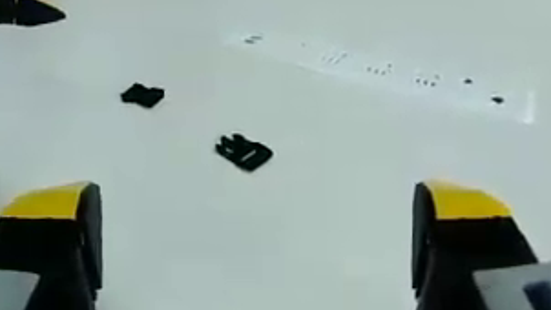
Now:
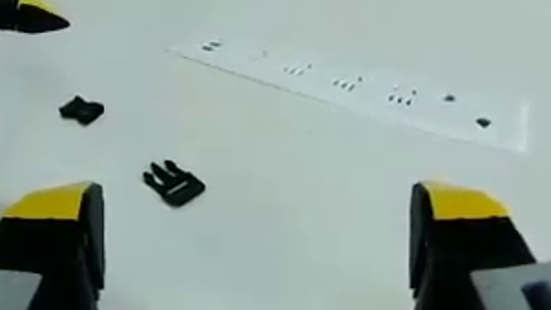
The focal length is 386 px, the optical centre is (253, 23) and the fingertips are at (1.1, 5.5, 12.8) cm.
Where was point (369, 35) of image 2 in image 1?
[389, 30]
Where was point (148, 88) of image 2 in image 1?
[192, 77]
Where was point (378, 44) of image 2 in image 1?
[398, 38]
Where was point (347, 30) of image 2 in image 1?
[368, 25]
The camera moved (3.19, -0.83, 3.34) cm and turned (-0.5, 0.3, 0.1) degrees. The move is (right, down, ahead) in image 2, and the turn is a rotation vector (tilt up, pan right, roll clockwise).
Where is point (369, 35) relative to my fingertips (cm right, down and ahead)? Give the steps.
In image 1: (389, 30)
Lens distortion: too large to triangulate
Depth by eye: about 34.9 cm
Right of the camera: about 10.8 cm
Down from the camera: about 1.2 cm
From the fingertips = (right, down, depth) - fingertips = (10.8, 1.2, 34.9) - (1.1, 5.5, 12.8) = (9.7, -4.3, 22.1) cm
Would the fingertips close on that exact spot? no
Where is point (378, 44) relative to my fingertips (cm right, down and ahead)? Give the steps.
In image 1: (398, 38)
Lens distortion: too large to triangulate
Depth by eye: about 32.8 cm
Right of the camera: about 11.1 cm
Down from the camera: about 1.9 cm
From the fingertips = (right, down, depth) - fingertips = (11.1, 1.9, 32.8) - (1.1, 5.5, 12.8) = (10.0, -3.6, 20.0) cm
Would the fingertips close on that exact spot? no
